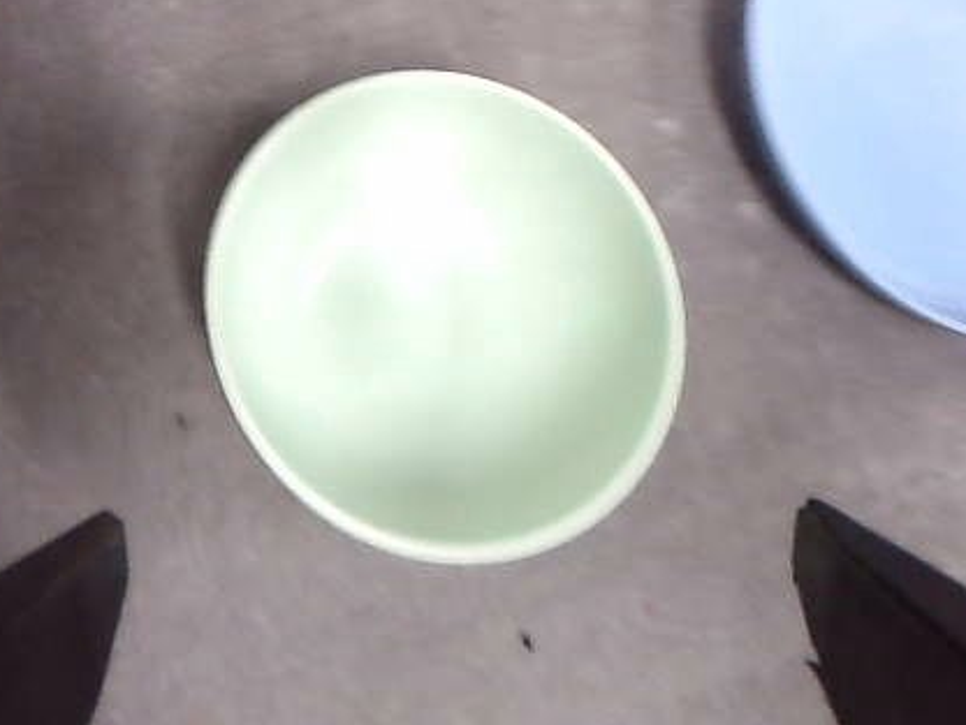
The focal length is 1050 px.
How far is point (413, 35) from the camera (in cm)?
37.0
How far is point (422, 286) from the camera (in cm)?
34.1
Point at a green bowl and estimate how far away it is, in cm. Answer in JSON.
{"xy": [443, 304], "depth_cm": 34.1}
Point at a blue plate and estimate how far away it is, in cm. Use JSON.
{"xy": [964, 126], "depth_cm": 43.3}
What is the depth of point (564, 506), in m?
0.29
